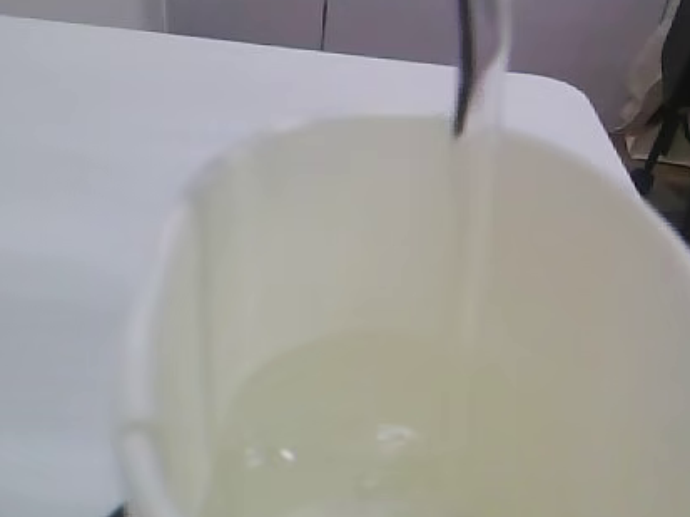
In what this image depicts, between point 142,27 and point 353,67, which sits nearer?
point 353,67

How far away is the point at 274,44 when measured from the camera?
5.930 feet

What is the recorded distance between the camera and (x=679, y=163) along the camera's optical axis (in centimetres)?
193.8

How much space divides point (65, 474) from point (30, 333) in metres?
0.06

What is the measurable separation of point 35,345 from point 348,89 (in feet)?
0.74

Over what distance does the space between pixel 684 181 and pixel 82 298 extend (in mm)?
1831

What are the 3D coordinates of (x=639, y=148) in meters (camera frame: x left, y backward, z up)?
(-0.644, -1.789, 0.241)

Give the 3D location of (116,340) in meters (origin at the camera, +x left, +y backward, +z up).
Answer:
(0.069, -0.251, -0.025)

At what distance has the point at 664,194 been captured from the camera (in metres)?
1.81

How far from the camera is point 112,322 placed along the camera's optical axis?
0.845 feet

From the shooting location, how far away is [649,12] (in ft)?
5.77

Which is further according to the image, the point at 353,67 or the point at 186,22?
the point at 186,22

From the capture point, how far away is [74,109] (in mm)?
370

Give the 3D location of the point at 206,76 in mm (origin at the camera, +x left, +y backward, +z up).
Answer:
(68, -413, 90)

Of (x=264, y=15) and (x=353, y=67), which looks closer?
(x=353, y=67)

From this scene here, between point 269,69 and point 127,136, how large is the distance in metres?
0.10

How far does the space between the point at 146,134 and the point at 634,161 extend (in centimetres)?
162.1

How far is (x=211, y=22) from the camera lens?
1.78m

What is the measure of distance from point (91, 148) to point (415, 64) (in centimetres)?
19.1

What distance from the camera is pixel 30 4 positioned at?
1.10 m

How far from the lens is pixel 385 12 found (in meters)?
1.76
